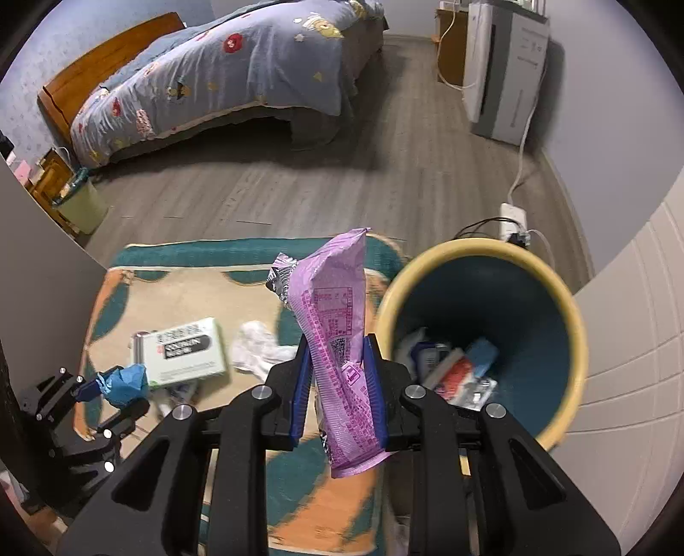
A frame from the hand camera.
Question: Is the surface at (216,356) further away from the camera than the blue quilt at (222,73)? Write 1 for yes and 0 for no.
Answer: 0

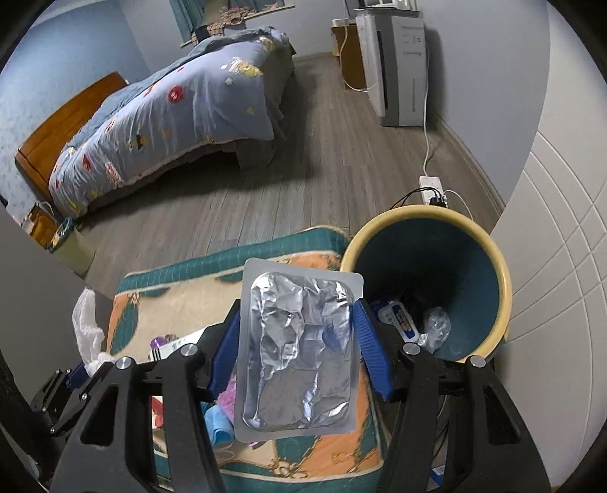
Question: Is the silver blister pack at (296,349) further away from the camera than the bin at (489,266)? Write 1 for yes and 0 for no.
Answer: 0

